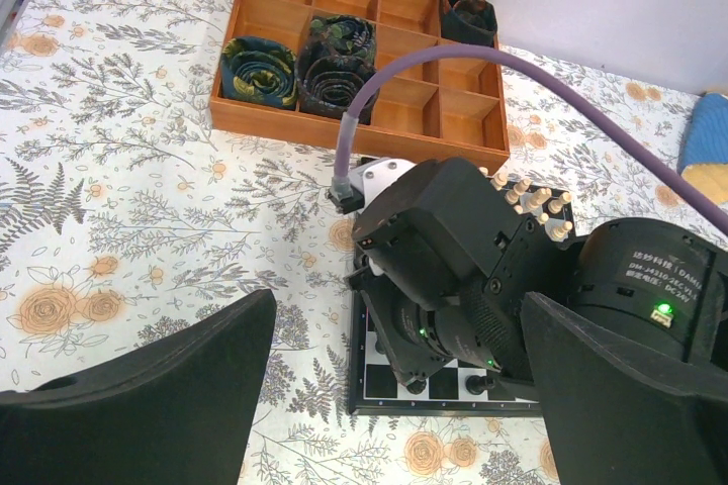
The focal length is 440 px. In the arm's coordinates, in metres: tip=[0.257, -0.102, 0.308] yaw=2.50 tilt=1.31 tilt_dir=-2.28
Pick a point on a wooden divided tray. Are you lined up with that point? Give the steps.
Wooden divided tray: at (438, 115)
Going straight down, the gripper lands at: (316, 393)
Gap right in the image: about 0.113 m
Gap up in the image: about 0.323 m
Image right, in the arm's axes = (cos(yaw), sin(yaw)) = (cos(2.50), sin(2.50)) = (-0.801, 0.598)
Image up, in the arm's axes = (-sin(yaw), cos(yaw)) = (-0.598, -0.801)
Move = gap right * image right + gap up * image up = 0.113 * (-0.801, 0.598) + 0.323 * (-0.598, -0.801) = (-0.284, -0.191) m
Goal = tip + move = (0.257, -0.102) + (-0.284, -0.191) = (-0.027, -0.293) m
Distance to move = sqrt((-0.284)^2 + (-0.191)^2) = 0.342 m
Lined up (within 0.02 m)? 0.342 >= 0.02, so no
